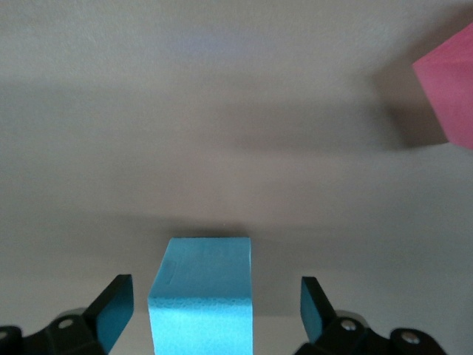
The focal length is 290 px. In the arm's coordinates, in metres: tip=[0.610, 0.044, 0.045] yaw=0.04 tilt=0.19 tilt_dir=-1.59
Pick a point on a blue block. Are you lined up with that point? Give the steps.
Blue block: pixel (203, 296)
Spot straight below the gripper: (219, 282)
Error right in the image ~ -0.007 m
Error up in the image ~ 0.000 m
Image right, in the arm's axes = (cos(yaw), sin(yaw)) = (cos(0.04), sin(0.04)) = (0.999, 0.040)
Image up, in the arm's axes = (-sin(yaw), cos(yaw)) = (-0.040, 0.999)
Move = error right * image right + error up * image up = -0.007 * (0.999, 0.040) + 0.000 * (-0.040, 0.999) = (-0.007, 0.000) m
Target = tip + move = (0.610, 0.044) + (-0.007, 0.000) = (0.603, 0.044) m
Length of the move = sqrt((-0.007)**2 + 0.000**2) = 0.007 m
Lined up (within 0.02 m)? 0.007 < 0.02, so yes
